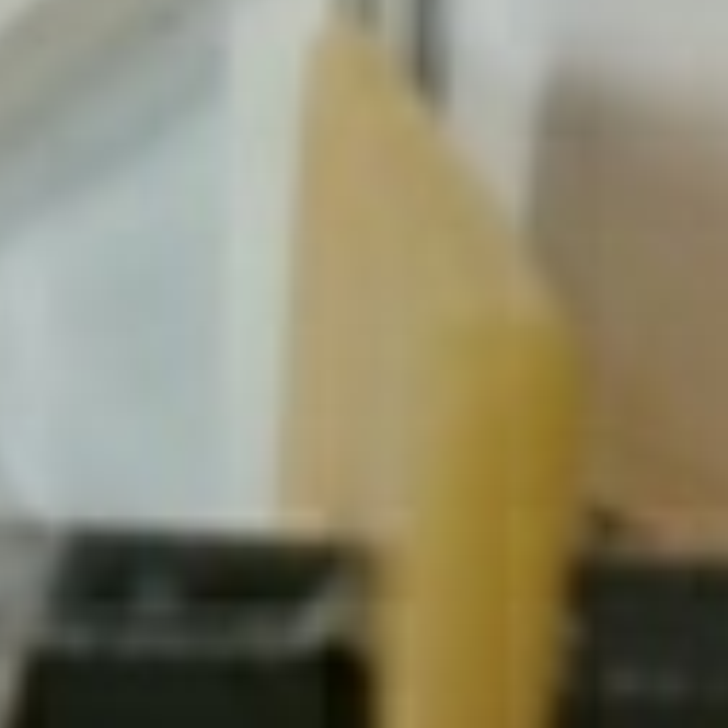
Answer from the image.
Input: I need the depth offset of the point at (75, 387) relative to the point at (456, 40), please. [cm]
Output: 4 centimetres
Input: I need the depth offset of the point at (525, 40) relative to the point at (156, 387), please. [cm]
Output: -4 centimetres
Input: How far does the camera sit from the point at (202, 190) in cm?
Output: 13 centimetres
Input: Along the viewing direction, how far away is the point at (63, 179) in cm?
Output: 14 centimetres
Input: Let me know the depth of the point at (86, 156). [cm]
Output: 14 centimetres
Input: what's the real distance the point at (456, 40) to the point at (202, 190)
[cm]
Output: 3 centimetres
